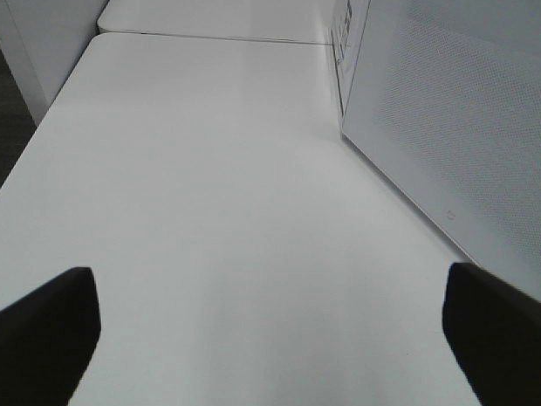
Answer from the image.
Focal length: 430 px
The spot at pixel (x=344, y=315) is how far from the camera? around 38.3 centimeters
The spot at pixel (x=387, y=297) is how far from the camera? around 39.5 centimeters
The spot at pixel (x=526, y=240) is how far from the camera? around 35.1 centimeters
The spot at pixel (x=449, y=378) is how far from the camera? around 35.1 centimeters
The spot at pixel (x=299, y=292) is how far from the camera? around 39.6 centimeters
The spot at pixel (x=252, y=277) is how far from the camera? around 40.6 centimeters
